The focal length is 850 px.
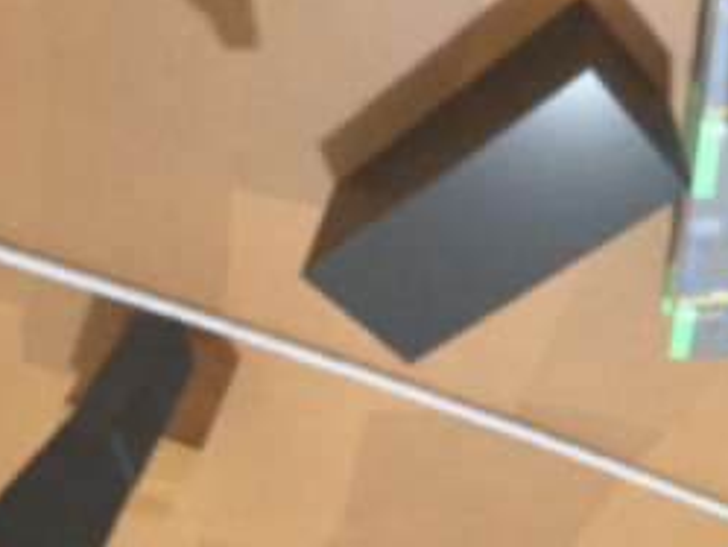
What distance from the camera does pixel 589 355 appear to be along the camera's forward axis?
0.23 meters

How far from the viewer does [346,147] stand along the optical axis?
20.3 centimetres

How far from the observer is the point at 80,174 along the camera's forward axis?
22.2 cm

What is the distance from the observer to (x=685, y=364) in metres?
0.23

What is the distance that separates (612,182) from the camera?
15.4cm

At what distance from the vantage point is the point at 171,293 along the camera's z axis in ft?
0.79

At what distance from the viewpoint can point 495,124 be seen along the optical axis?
15.6 centimetres

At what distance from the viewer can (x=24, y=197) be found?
230 millimetres

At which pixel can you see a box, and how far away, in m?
(501, 188), 0.160 m
